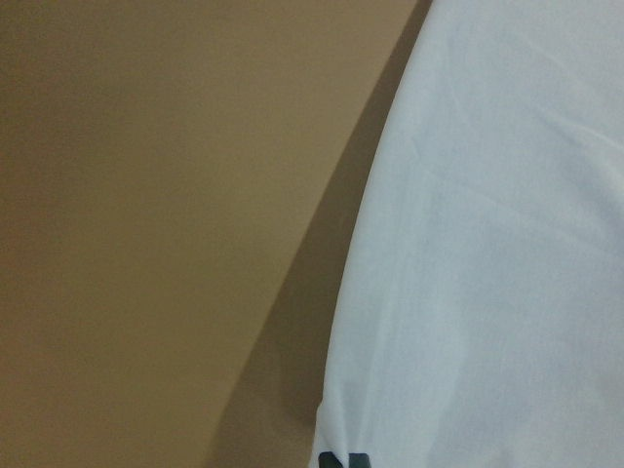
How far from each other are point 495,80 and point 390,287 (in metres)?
0.117

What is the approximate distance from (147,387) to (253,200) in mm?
92

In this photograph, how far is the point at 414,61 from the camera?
0.720 ft

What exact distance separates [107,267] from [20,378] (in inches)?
2.23

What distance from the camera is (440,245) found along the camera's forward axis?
0.692 ft

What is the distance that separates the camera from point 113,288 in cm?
19.5

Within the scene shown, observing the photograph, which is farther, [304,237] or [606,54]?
[606,54]

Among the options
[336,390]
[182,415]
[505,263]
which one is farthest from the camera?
[505,263]

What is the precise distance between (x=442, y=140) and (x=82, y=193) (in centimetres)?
16.5

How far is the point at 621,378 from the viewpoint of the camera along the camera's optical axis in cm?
21.8

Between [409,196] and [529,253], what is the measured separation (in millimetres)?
67

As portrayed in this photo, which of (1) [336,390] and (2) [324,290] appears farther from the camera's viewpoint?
(2) [324,290]

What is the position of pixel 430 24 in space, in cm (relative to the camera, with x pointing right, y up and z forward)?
(5.8, 10.4, 22.3)

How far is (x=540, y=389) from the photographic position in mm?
214

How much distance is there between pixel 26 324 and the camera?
18.9 centimetres

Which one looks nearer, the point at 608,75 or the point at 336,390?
the point at 336,390

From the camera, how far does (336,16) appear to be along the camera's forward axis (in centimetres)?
21.8

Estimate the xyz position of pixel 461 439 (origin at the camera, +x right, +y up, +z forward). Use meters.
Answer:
(0.066, -0.090, 0.202)

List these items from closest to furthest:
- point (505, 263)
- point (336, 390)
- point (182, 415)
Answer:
point (336, 390) < point (182, 415) < point (505, 263)

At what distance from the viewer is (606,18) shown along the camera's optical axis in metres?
0.235

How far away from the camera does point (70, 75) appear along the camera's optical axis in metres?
0.200

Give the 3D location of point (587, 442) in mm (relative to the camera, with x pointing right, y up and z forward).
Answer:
(131, -98, 215)

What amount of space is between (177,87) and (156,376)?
12.8 centimetres
